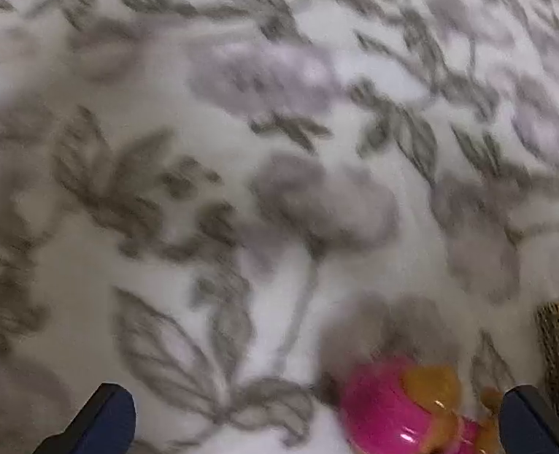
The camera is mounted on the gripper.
distance from the spot at pixel [47, 289] to the spot at pixel [112, 275] (cm) = 3
the spot at pixel [388, 408] vs the spot at pixel [252, 344] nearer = spot at pixel [388, 408]
the spot at pixel [252, 344] to the spot at pixel [415, 179] straight line (cm) = 11
more remote of the spot at pixel [415, 179] and the spot at pixel [112, 275] = spot at pixel [415, 179]
